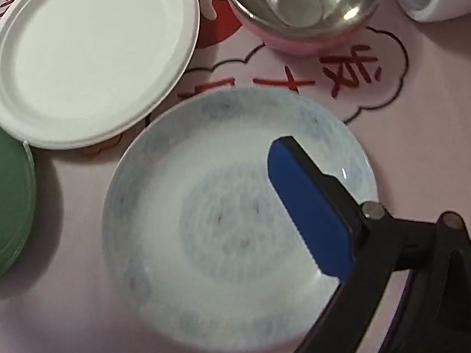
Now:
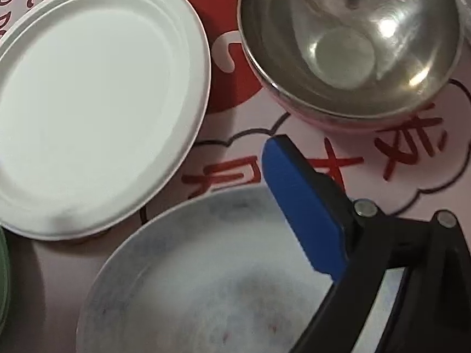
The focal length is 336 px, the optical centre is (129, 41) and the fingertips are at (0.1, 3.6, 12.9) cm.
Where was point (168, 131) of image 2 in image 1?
[166, 59]
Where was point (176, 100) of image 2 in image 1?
[172, 38]
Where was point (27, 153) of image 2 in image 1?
[46, 85]
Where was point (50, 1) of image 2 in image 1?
out of view
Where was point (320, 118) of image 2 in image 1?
[279, 37]
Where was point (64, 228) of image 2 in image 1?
[81, 137]
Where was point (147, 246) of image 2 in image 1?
[154, 141]
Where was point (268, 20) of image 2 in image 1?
out of view
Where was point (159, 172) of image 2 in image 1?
[158, 90]
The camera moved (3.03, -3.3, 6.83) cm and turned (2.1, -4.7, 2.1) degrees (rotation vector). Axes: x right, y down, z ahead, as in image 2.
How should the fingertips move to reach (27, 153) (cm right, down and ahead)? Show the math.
In image 1: (46, 85)
Lens distortion: too large to triangulate
Depth by eye ≈ 25.5 cm
Right of the camera ≈ -8.3 cm
Down from the camera ≈ 9.2 cm
From the fingertips = (right, down, depth) − fingertips = (-8.3, 9.2, 25.5) − (0.1, 3.6, 12.9) = (-8.4, 5.6, 12.6) cm
Is that point where the fingertips would close? no
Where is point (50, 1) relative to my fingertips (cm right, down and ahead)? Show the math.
In image 1: out of view, so can't triangulate
Depth by eye ≈ 32.3 cm
Right of the camera ≈ -7.8 cm
Down from the camera ≈ -3.9 cm
From the fingertips = (right, down, depth) − fingertips = (-7.8, -3.9, 32.3) − (0.1, 3.6, 12.9) = (-7.9, -7.5, 19.4) cm
Is that point where the fingertips would close? no
